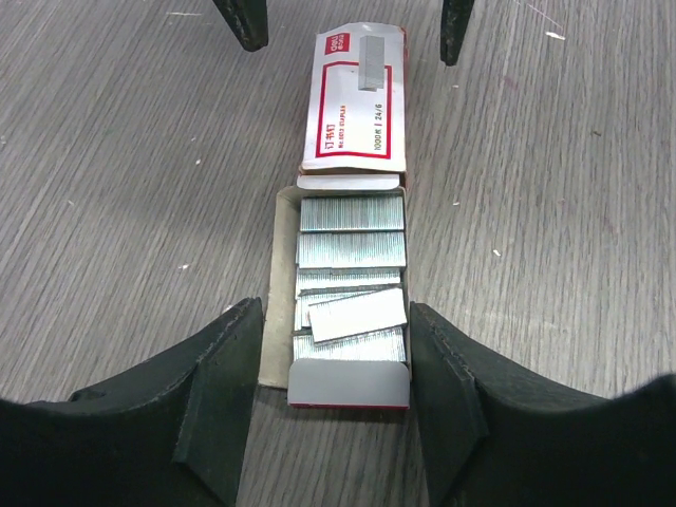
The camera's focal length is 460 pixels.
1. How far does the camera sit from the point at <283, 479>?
0.136 metres
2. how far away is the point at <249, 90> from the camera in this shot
0.196 metres
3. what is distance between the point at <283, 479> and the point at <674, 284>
0.145 metres
